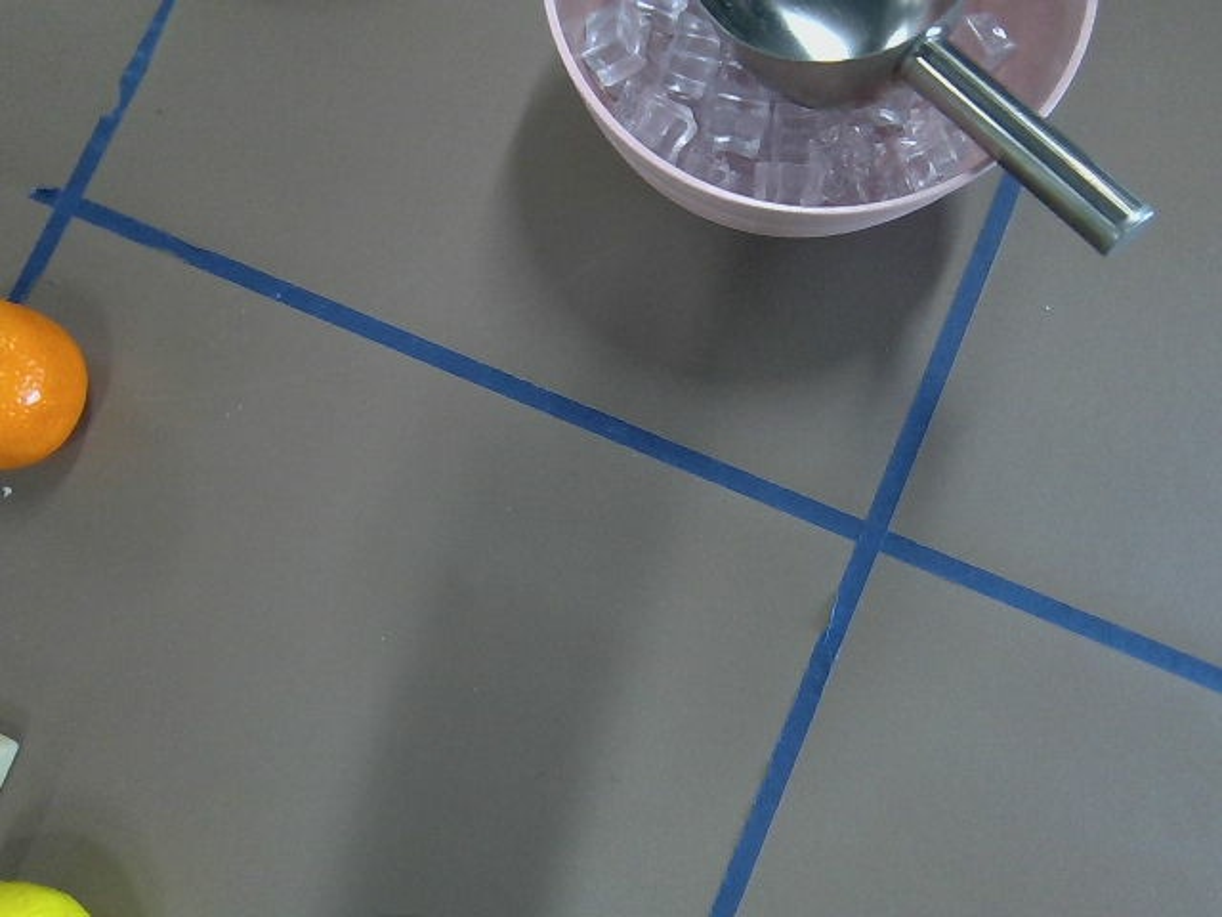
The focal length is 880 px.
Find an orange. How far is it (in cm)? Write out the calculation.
Position in the image: (44, 377)
Edges: (43, 316), (43, 457)
Size in pixels = 457 - 316 = 141 px
True size ≈ 6.1 cm
Depth = focal length · true size / size in pixels = 880 · 6.1 / 141 = 38.1 cm
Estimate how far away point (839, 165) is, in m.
0.346
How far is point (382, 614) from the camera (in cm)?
38.5
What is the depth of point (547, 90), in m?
0.411
